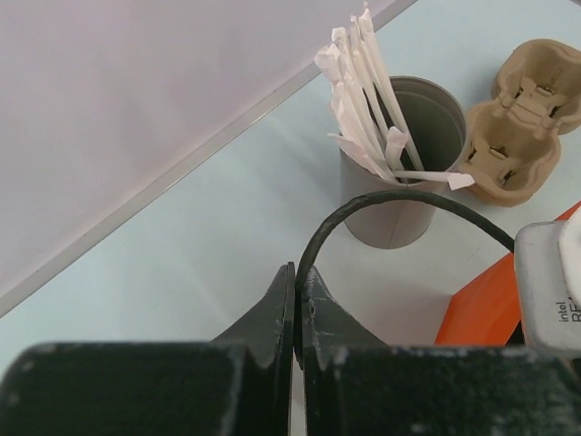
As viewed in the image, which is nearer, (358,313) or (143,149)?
(358,313)

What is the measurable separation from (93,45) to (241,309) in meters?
0.294

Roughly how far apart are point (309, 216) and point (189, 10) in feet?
0.816

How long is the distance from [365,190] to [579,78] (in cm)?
31.1

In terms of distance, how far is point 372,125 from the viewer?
1.123 ft

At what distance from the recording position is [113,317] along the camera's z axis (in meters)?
0.453

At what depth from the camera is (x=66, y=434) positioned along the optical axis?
30mm

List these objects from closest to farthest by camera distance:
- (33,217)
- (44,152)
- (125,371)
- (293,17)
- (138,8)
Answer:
(125,371)
(138,8)
(44,152)
(33,217)
(293,17)

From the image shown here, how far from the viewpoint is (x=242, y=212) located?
48.4cm

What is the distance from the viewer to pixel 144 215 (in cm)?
50.1

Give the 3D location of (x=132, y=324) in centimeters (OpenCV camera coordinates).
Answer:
(-17.8, 12.1, 44.6)

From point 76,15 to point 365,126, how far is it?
257mm

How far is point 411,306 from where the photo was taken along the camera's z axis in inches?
16.29

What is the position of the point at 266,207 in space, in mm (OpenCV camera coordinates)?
(-29, -13, 482)

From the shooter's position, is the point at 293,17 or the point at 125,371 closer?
the point at 125,371

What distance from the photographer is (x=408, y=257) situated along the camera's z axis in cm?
43.6

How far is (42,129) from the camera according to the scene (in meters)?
0.381

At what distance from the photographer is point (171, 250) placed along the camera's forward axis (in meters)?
0.476

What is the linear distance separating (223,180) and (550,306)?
43.5 centimetres

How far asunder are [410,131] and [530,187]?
5.23 inches

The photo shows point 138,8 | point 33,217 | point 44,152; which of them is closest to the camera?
point 138,8

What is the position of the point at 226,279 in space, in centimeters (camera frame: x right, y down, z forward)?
(-7.3, 7.0, 45.3)

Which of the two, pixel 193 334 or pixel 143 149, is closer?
pixel 193 334
